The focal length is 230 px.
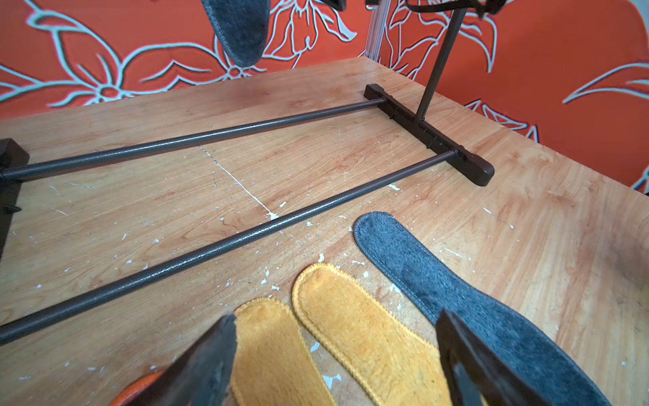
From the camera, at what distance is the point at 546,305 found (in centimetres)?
24.0

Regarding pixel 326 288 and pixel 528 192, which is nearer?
pixel 326 288

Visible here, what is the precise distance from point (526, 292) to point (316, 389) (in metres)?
0.24

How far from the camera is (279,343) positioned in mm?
186

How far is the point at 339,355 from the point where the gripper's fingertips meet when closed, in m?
0.12

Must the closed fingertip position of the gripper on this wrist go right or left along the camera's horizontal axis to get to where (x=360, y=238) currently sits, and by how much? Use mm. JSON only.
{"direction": "right", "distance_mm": 37}

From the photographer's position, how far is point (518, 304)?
0.24 m

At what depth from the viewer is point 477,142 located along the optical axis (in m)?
0.45

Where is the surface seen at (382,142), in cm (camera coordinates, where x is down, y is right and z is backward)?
(-9.0, 9.8, -40.9)

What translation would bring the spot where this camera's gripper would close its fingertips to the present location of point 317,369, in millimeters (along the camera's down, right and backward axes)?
(78, -9, -84)

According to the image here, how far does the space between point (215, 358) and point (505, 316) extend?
0.860 feet

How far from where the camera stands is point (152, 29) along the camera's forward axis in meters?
0.39

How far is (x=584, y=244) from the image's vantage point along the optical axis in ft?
0.99

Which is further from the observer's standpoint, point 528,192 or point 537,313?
point 528,192

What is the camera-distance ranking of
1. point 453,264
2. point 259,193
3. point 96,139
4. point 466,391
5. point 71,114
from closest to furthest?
point 466,391 → point 453,264 → point 259,193 → point 96,139 → point 71,114

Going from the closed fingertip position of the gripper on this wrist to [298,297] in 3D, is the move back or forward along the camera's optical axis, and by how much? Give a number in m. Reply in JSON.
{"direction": "forward", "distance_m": 0.118}

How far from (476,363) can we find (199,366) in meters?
0.09

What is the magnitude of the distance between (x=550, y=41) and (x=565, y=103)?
0.12 meters

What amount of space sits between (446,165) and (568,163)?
266mm

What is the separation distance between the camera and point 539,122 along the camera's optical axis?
51.8 centimetres

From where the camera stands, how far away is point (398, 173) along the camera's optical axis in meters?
0.34

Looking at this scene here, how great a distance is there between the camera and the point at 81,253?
8.56 inches

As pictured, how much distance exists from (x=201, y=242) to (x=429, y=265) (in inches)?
9.71

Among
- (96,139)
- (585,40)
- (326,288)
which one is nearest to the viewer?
(326,288)

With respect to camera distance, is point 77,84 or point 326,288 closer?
point 326,288

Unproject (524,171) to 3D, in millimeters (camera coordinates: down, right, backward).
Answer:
(-42, 347, -402)

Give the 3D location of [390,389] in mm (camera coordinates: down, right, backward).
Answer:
(140, 48, -176)
